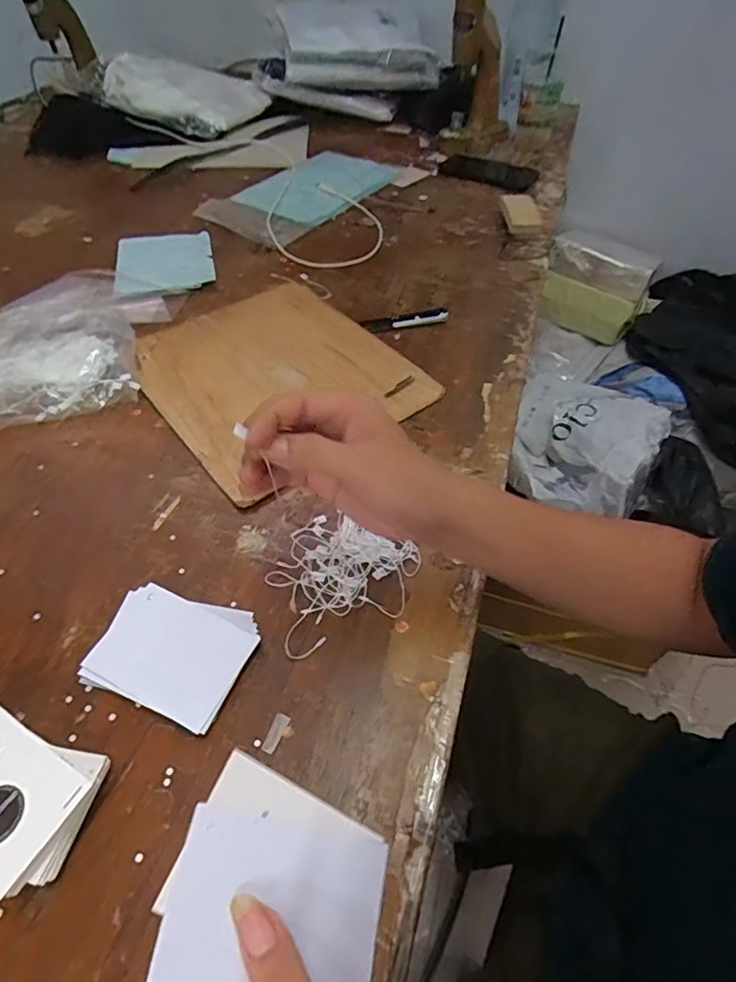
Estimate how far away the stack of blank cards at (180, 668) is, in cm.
37.5
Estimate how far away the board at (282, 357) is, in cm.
56.9
